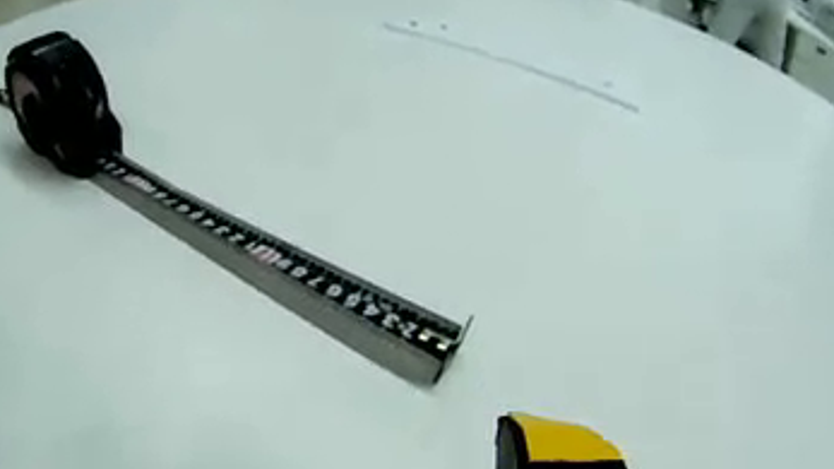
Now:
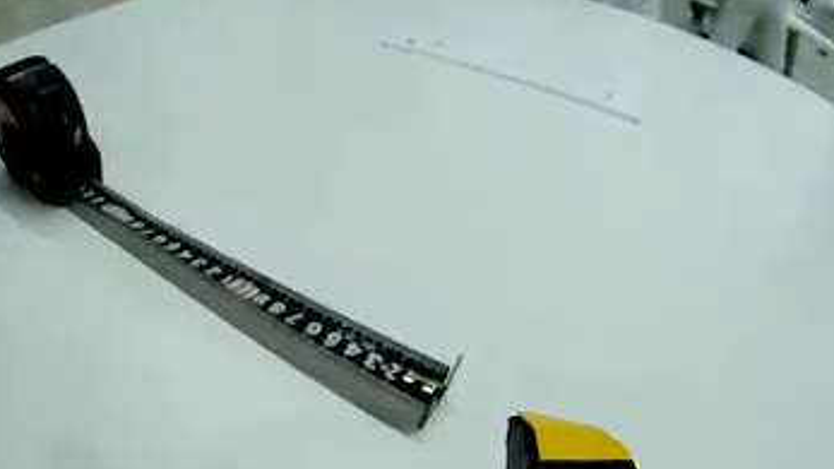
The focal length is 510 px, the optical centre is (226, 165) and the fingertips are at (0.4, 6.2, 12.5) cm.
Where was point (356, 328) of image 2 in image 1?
[374, 290]
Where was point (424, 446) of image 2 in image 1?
[437, 400]
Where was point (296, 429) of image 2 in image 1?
[311, 390]
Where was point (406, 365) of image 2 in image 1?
[421, 324]
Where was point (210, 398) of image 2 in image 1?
[236, 357]
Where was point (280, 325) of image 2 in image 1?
[302, 288]
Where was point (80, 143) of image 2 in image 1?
[101, 116]
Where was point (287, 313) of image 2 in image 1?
[308, 277]
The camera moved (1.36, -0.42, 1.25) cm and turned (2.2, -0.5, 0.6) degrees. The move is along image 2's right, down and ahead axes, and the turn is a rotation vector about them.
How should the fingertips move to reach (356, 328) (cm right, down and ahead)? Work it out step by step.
Same point in image 1: (374, 290)
Lens distortion: small
Corrected for the turn = (374, 290) rotated by (-2.2, 0.5, -0.6) degrees = (382, 310)
Parallax in x = 382 - 356 = 26 px
Pixels from centre = 382 - 226 = 156 px
Depth = (focal length * move right - pixels from centre * move ahead) / parallax = (510 * 1.36 - 156 * 1.25) / 26 = (693.6 - 195) / 26 = 498.6 / 26 = 19.2 cm
Right of the camera ~ 5.2 cm
Down from the camera ~ 6.5 cm
From the fingertips = (right, down, depth) - fingertips = (5.2, 6.5, 19.2) - (0.4, 6.2, 12.5) = (4.8, 0.3, 6.7) cm
Between the fingers? no
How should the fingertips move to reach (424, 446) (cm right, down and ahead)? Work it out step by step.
Same point in image 1: (437, 400)
Lens distortion: noticeable, but triangulation still works here
Corrected for the turn = (437, 400) rotated by (-2.2, 0.5, -0.6) degrees = (449, 423)
Parallax in x = 449 - 424 = 25 px
Pixels from centre = 449 - 226 = 223 px
Depth = (focal length * move right - pixels from centre * move ahead) / parallax = (510 * 1.36 - 223 * 1.25) / 25 = (693.6 - 278.75) / 25 = 414.85 / 25 = 16.6 cm
Right of the camera ~ 7.7 cm
Down from the camera ~ 10.9 cm
From the fingertips = (right, down, depth) - fingertips = (7.7, 10.9, 16.6) - (0.4, 6.2, 12.5) = (7.3, 4.7, 4.1) cm
Between the fingers? no
